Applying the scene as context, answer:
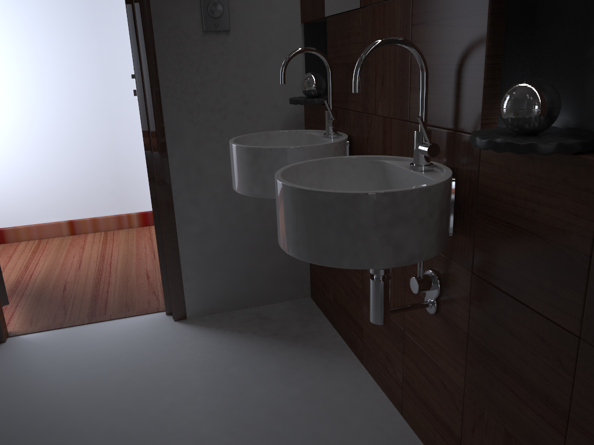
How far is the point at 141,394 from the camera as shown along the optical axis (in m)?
1.85

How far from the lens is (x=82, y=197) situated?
3.61 meters

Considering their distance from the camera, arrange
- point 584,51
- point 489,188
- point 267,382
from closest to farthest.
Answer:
point 584,51 < point 489,188 < point 267,382

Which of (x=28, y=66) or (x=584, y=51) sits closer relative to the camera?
(x=584, y=51)

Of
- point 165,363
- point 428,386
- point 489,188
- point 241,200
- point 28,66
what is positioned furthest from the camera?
point 28,66

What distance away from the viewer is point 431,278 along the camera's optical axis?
53.2 inches

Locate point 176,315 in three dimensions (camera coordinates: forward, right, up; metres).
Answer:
(2.37, -0.55, -0.43)

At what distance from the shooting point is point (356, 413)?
1705 mm

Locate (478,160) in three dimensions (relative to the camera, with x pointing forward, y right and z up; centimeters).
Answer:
(112, 40, 14)

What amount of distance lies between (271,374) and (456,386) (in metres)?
0.81

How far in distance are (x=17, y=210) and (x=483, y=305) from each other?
3.32 m

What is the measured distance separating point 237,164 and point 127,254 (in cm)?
180

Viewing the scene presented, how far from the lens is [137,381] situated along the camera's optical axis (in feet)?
6.33

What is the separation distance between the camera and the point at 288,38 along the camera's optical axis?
2166 millimetres

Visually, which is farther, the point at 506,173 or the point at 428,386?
the point at 428,386

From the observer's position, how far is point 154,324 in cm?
235

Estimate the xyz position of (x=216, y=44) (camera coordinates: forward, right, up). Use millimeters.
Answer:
(2090, -326, 725)

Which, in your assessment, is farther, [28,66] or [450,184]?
[28,66]

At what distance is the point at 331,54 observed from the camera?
73.9 inches

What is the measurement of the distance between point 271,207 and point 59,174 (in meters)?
1.93

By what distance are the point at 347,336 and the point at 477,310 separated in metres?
0.96

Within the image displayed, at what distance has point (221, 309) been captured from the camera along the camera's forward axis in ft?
7.95

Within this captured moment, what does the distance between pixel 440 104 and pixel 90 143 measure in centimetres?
290
